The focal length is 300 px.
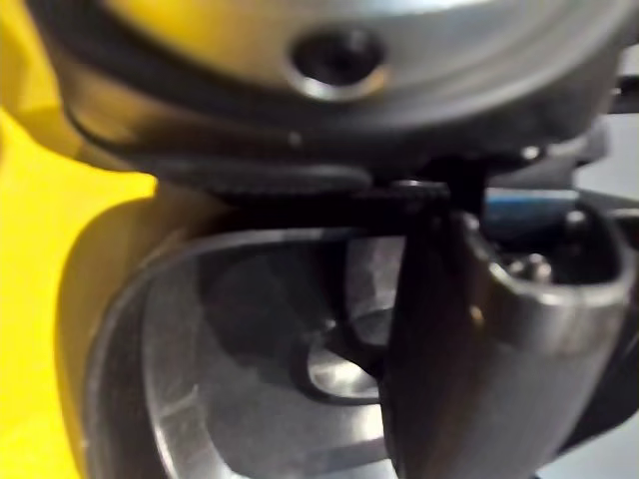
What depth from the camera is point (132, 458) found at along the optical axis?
0.084 m

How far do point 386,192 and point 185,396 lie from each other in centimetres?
9.3

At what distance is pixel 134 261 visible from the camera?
0.078 metres

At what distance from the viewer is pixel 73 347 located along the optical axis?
0.076 m

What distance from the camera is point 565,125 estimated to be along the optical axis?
0.160ft

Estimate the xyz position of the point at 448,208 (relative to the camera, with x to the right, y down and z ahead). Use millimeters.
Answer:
(23, -10, 59)

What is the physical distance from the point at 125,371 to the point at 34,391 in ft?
0.070

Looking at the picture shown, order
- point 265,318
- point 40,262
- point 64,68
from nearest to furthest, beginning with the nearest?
point 64,68 → point 40,262 → point 265,318

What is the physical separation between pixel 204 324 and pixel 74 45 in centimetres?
7.4

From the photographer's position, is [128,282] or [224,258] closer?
[128,282]

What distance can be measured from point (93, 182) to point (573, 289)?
10.0 centimetres

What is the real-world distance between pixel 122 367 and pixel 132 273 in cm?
3.2

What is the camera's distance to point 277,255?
0.296 ft

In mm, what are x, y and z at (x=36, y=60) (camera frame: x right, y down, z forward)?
(-62, -42, 61)

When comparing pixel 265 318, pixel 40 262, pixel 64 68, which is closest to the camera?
pixel 64 68

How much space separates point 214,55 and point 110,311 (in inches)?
2.09

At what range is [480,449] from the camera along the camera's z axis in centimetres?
5.7

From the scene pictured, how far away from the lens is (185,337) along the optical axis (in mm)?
93

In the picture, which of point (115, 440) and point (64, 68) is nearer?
point (64, 68)

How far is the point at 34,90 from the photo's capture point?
0.204 ft

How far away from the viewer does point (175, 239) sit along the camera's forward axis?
6.3 cm

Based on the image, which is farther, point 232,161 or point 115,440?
point 115,440

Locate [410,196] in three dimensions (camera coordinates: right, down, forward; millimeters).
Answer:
(17, -13, 65)
